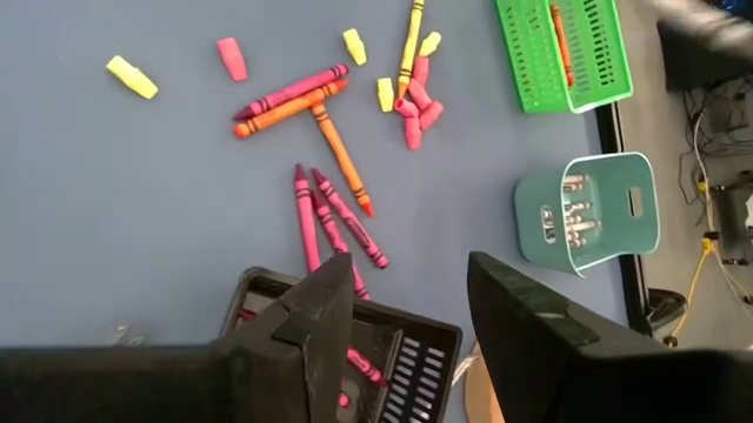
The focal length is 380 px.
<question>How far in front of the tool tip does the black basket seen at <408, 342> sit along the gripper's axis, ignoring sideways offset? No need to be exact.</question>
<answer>5 inches</answer>
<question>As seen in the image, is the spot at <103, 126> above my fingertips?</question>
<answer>yes</answer>
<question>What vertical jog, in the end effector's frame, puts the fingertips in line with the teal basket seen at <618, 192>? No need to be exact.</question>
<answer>down 3 inches</answer>
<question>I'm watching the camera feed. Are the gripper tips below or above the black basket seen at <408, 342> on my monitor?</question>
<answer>above</answer>
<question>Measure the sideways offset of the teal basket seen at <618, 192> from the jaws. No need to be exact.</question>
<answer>right 10 inches</answer>
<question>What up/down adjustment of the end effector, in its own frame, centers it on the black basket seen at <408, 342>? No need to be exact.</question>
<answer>down 5 inches</answer>
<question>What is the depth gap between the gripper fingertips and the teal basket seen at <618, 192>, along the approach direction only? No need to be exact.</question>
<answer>12 inches</answer>
